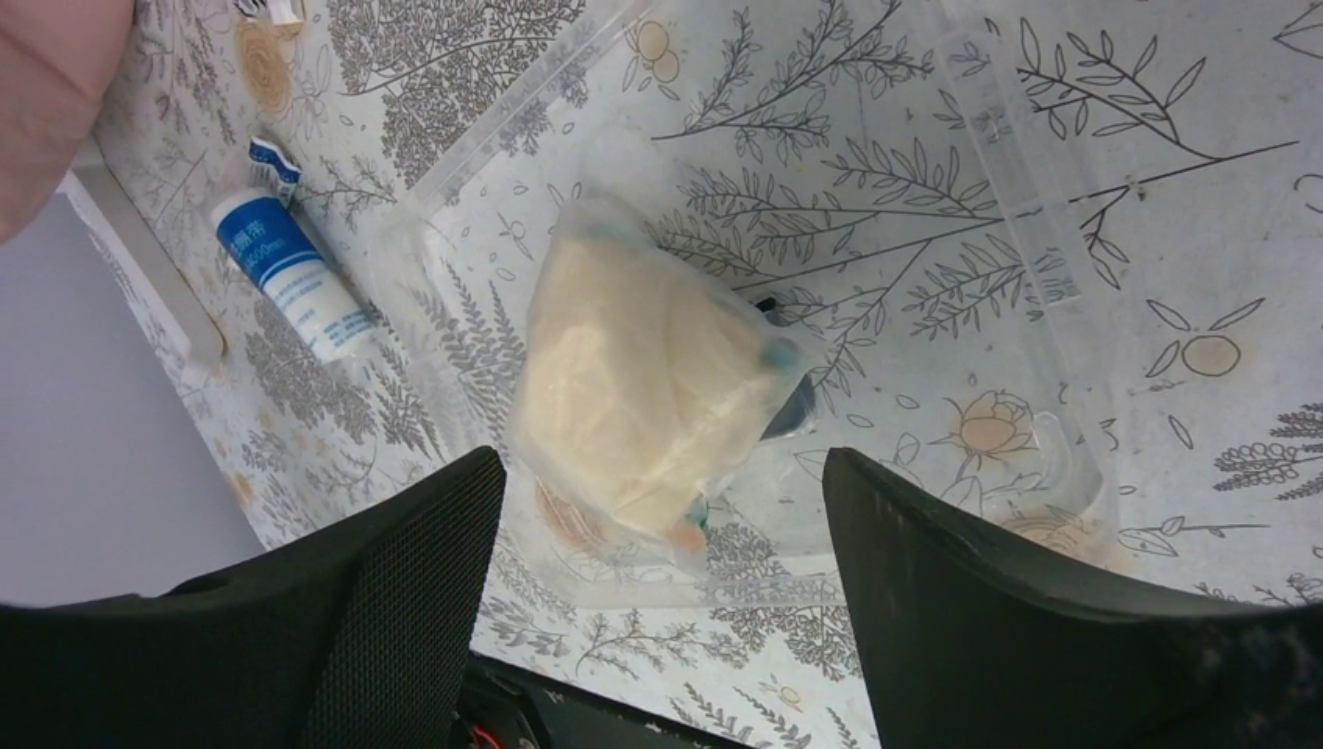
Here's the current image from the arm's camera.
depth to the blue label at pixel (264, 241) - 299 mm
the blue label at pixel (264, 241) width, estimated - 30 mm
